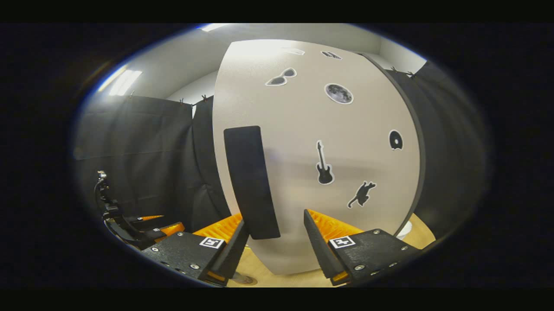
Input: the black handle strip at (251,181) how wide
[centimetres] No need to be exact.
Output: 3 centimetres.
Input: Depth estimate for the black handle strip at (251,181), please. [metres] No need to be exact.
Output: 0.12 metres.
